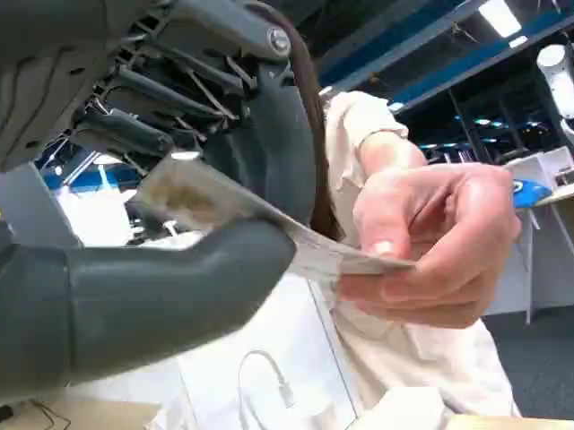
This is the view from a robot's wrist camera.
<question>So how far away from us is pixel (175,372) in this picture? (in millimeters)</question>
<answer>291 mm</answer>
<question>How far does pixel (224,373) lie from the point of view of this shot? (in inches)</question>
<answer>12.6 in</answer>
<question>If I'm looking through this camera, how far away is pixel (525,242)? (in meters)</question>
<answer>1.938 m</answer>
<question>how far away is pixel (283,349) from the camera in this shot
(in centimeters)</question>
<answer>37.0 cm</answer>
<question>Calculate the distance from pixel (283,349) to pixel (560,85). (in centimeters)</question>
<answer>145.6 cm</answer>
